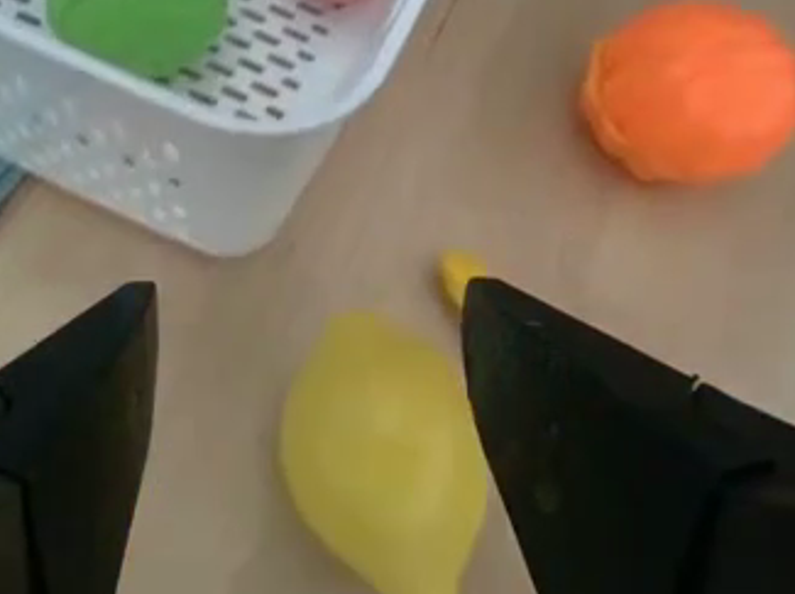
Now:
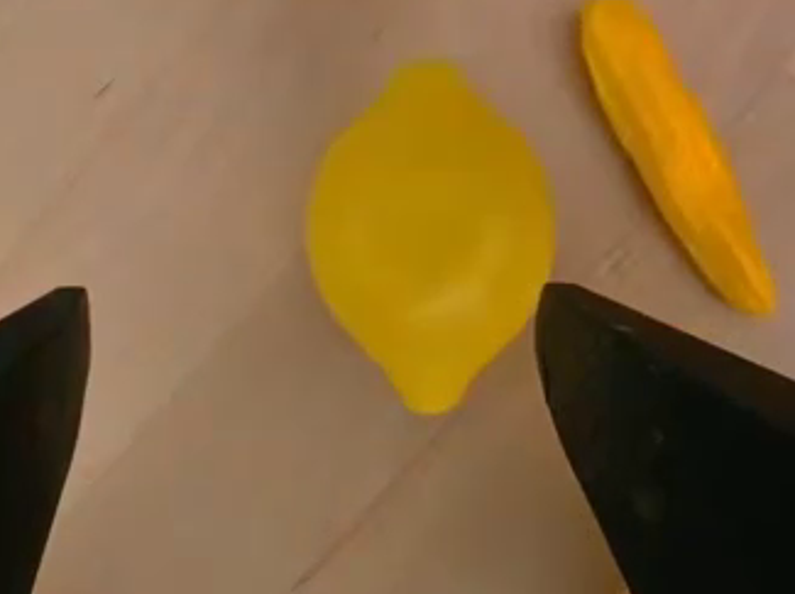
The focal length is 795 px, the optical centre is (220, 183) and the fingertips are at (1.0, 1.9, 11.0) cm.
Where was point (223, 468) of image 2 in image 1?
out of view
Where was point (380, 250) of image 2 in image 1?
[359, 463]
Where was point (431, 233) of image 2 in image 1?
[396, 437]
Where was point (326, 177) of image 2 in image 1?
[295, 413]
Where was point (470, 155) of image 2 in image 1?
[407, 366]
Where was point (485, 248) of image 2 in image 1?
[435, 457]
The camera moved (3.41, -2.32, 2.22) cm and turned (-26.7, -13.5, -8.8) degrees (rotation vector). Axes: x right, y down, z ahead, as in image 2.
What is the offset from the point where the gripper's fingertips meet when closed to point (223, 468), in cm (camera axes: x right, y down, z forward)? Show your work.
Same point in image 1: out of view, so can't triangulate
Depth: about 16.8 cm
Right of the camera = (x - centre x) * depth / focal length = (223 - 220) * 16.8 / 795 = 0.1 cm
Down from the camera = (y - centre y) * depth / focal length = (468 - 183) * 16.8 / 795 = 6.0 cm
Offset = (right, down, depth) - fingertips = (0.1, 6.0, 16.8) - (1.0, 1.9, 11.0) = (-0.9, 4.1, 5.8) cm
Is that point where the fingertips would close? no
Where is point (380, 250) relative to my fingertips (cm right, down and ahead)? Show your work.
Same point in image 1: (359, 463)
Lens distortion: small
Corrected for the turn = (359, 463) rotated by (26.7, 13.5, 8.8) degrees = (535, 119)
Parallax in x = 535 - 380 = 155 px
Pixels from centre = 535 - 220 = 315 px
Depth = (focal length * move right - pixels from centre * move ahead) / parallax = (795 * 3.41 - 315 * 2.22) / 155 = (2710.95 - 699.3) / 155 = 2011.65 / 155 = 13.0 cm
Right of the camera = (x - centre x) * depth / focal length = (380 - 220) * 13.0 / 795 = 2.6 cm
Down from the camera = (y - centre y) * depth / focal length = (250 - 183) * 13.0 / 795 = 1.1 cm
Offset = (right, down, depth) - fingertips = (2.6, 1.1, 13.0) - (1.0, 1.9, 11.0) = (1.6, -0.8, 2.0) cm
Is that point where the fingertips would close? no
